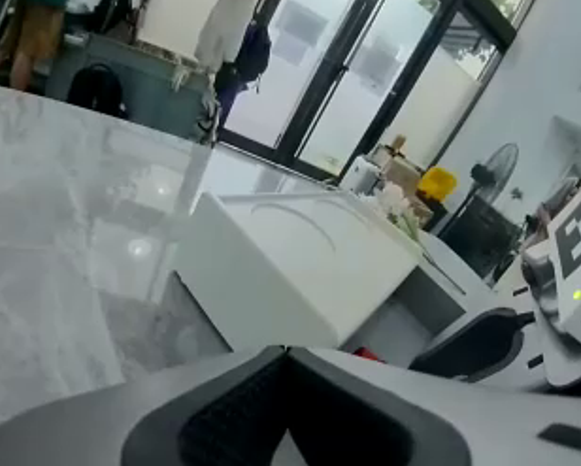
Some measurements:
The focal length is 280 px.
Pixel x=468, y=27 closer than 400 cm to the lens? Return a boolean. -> true
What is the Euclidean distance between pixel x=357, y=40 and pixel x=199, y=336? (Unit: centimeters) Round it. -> 289 cm
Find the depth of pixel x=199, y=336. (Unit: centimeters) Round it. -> 20 cm
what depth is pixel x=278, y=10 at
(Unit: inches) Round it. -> 80 in
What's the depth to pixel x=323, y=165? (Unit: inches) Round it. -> 119 in
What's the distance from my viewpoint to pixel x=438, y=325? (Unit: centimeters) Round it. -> 34 cm
